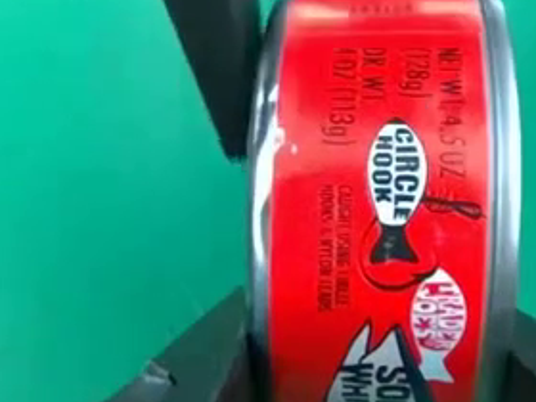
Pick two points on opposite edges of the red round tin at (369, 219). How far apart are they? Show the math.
Actual span ≈ 3.4 cm
Opposite edges: (251, 219), (519, 219)
Span in pixels = 519 - 251 = 268 px
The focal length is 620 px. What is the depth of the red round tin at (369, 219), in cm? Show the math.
Distance from the camera = focal length · actual span / span in pixels = 620 · 3.4 / 268 = 7.9 cm
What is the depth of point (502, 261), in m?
0.077
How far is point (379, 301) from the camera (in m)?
0.079
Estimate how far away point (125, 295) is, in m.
0.176
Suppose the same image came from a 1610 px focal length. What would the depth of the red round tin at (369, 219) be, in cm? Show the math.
Distance from the camera = focal length · actual span / span in pixels = 1610 · 3.4 / 268 = 20.4 cm
